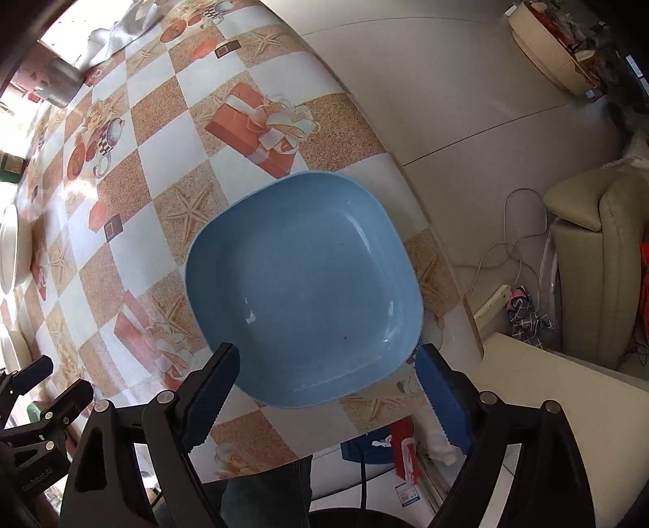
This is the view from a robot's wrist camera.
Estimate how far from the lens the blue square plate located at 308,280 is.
0.179 m

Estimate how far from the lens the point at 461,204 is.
0.746 m

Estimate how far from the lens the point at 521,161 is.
0.737 m

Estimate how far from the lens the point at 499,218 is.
0.758 m

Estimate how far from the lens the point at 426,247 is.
0.174 m

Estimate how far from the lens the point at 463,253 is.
0.766 m

